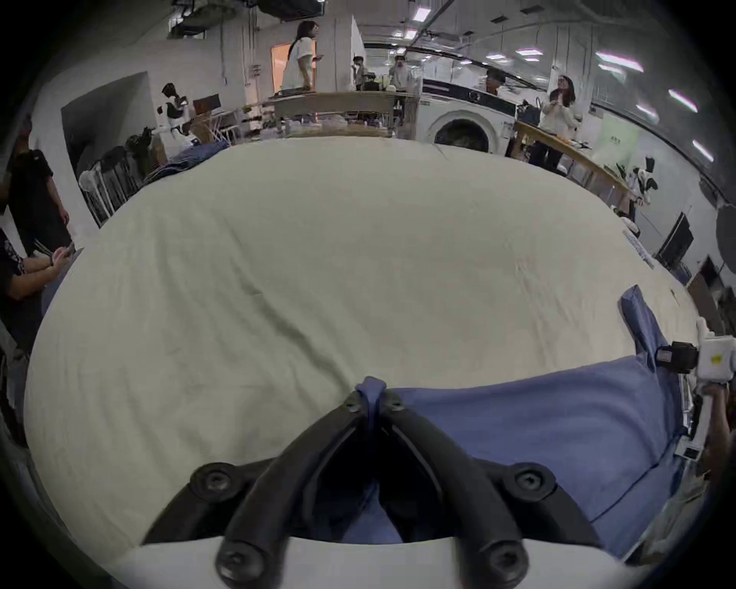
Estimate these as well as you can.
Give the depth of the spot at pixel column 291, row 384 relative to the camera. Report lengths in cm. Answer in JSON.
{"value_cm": 13.5}
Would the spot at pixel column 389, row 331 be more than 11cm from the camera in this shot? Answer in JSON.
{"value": true}
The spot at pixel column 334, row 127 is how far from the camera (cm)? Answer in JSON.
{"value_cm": 133.2}
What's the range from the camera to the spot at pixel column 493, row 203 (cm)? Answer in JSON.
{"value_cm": 33.0}
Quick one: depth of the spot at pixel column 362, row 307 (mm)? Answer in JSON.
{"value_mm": 177}
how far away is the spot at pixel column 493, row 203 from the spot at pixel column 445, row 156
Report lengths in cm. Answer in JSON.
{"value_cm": 27.9}
